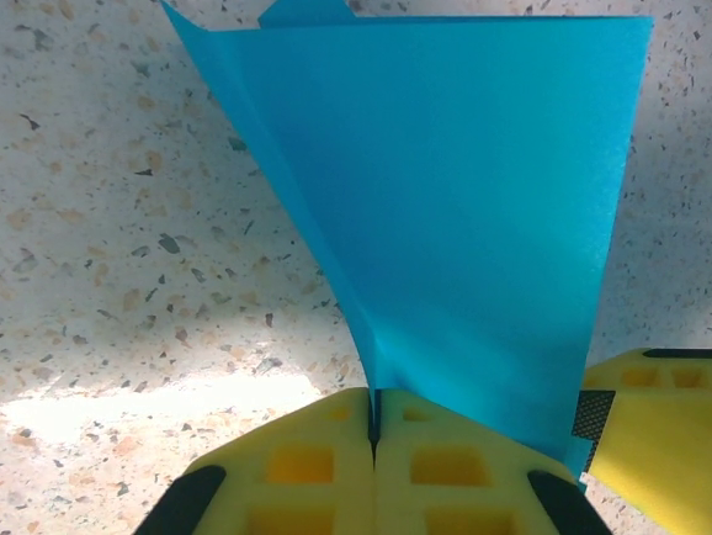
Where does the teal paper located at <441, 155> sit, left or right, with respect to the gripper?
(a) right
(b) left
=> (a) right
To center the gripper's aim on the teal paper located at <441, 155>, which vertical direction in the camera picture?
(a) down
(b) up
=> (b) up
Along the tool's pointing axis, how far past the tip is the teal paper located at <441, 155>?
=> 1.9 cm.
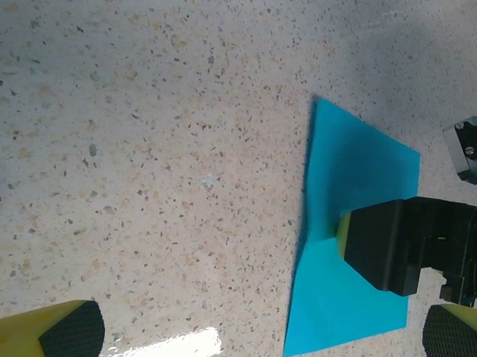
Where does the teal paper located at <359, 168> sit, left or right, with respect to the gripper?
(a) right
(b) left
=> (a) right
Along the tool's pointing axis, how far past the tip is the teal paper located at <359, 168>?
(a) 9.7 cm
(b) 20.8 cm
=> (b) 20.8 cm
